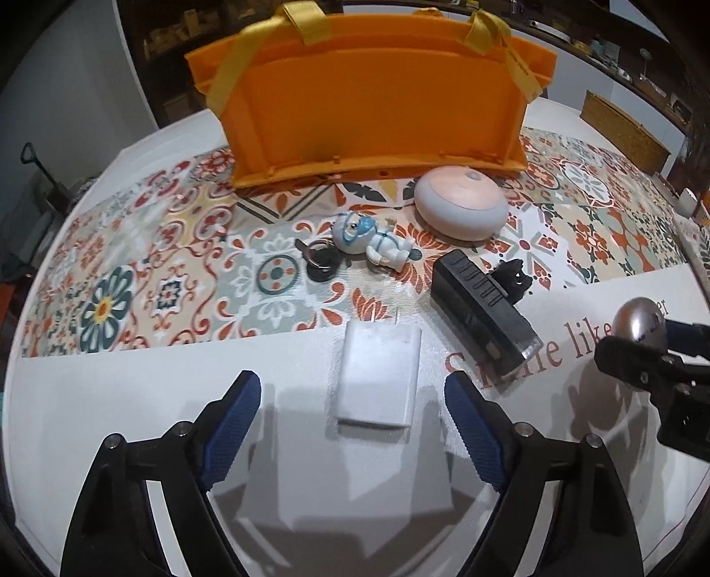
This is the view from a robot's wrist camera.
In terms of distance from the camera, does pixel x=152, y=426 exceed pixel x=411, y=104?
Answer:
no
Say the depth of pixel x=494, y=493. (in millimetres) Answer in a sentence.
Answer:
The distance from the camera to pixel x=494, y=493 is 100 millimetres.
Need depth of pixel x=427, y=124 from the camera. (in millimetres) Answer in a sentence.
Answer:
The camera depth at pixel x=427, y=124 is 187 millimetres.
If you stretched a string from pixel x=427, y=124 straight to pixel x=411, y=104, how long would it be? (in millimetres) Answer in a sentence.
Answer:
In the real scene, pixel x=427, y=124 and pixel x=411, y=104 are separated by 25 millimetres, point to point.
